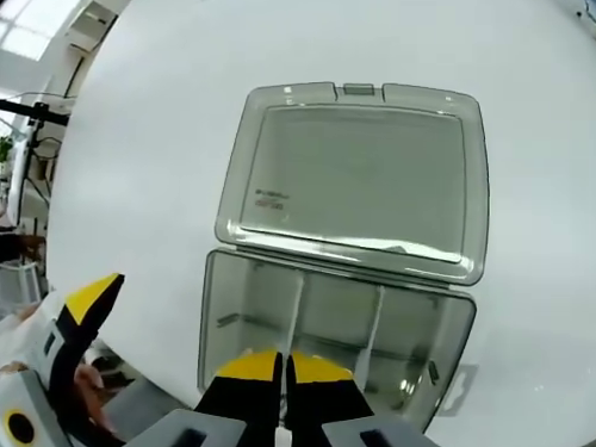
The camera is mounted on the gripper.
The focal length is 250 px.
camera to the lid at column 355, row 175 distance pls
I need it in metres. Digits only.
Answer:
0.148
For the log: distance between the point at column 430, row 393 and the point at column 377, row 206 in metres? Digits only.
Answer:
0.121
Of the point at column 100, row 293 and the point at column 302, row 97, which has the smaller depth?
Answer:
point at column 100, row 293
Find the real distance, not the image one, between the point at column 302, row 97 and the lid at column 355, row 175. I need it in metres. Digits only.
Answer:
0.068
Find the depth of the point at column 397, row 193. I need it in metres. Digits only.
Answer:
0.139
What's the depth to the point at column 430, row 393 in metres? Digits only.
Answer:
0.112
Give me the direct distance from the point at column 124, row 335 to the point at column 100, row 293. I need it in metres. Digits only.
Answer:
0.204
